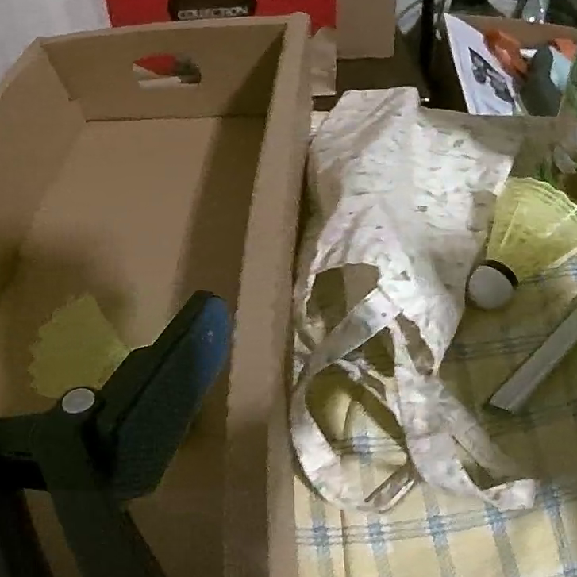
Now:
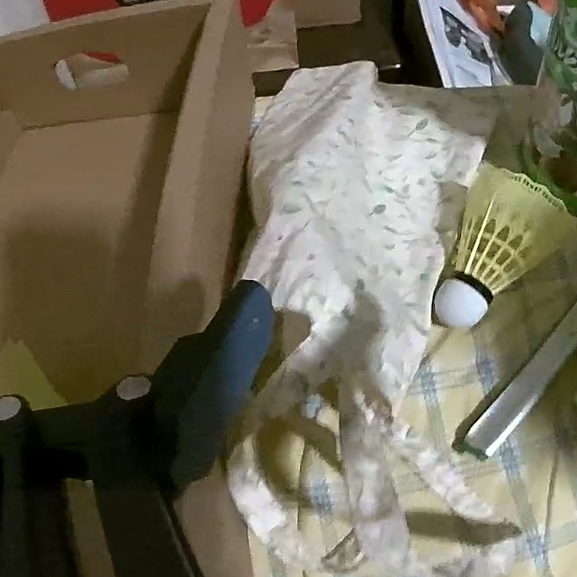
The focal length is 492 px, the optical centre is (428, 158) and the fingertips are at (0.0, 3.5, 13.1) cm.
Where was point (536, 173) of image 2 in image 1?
[555, 187]
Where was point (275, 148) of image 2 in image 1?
[336, 150]
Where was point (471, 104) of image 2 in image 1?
[500, 129]
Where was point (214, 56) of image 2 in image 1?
[295, 68]
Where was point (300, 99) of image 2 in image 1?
[353, 115]
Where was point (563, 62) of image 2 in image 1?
out of view
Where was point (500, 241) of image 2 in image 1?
[524, 239]
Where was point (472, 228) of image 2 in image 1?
[501, 227]
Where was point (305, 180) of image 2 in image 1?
[369, 172]
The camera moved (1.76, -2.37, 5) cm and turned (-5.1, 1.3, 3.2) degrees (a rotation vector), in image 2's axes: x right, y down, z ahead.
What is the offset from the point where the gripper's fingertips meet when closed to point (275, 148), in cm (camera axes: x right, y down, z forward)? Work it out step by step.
In image 1: (336, 150)
Lens distortion: too large to triangulate
Estimated depth ≈ 26.1 cm
Right of the camera ≈ -8.4 cm
Down from the camera ≈ -0.6 cm
From the fingertips = (right, down, depth) - fingertips = (-8.4, -0.6, 26.1) - (0.0, 3.5, 13.1) = (-8.4, -4.1, 13.0) cm
Is that point where the fingertips would close? no
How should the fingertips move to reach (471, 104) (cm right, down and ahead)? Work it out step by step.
In image 1: (500, 129)
Lens distortion: small
Corrected for the turn = (500, 129) rotated by (5.1, -1.3, -3.2) degrees = (486, 81)
Disparity in y = 81 - 104 = -23 px
Pixels from centre = 81 - 158 = -77 px
Depth = (focal length * move down - pixels from centre * move ahead) / disparity = (492 * (-2.37) - (-77) * 5) / (-23) = (-1166.04 - (-385)) / (-23) = -781.04 / (-23) = 34.0 cm
Right of the camera = (x - centre x) * depth / focal length = (471 - 428) * 34.0 / 492 = 3.0 cm
Down from the camera = (y - centre y) * depth / focal length = (104 - 158) * 34.0 / 492 = -3.7 cm
From the fingertips = (right, down, depth) - fingertips = (3.0, -3.7, 34.0) - (0.0, 3.5, 13.1) = (3.0, -7.2, 20.9) cm
Is that point where the fingertips would close? no
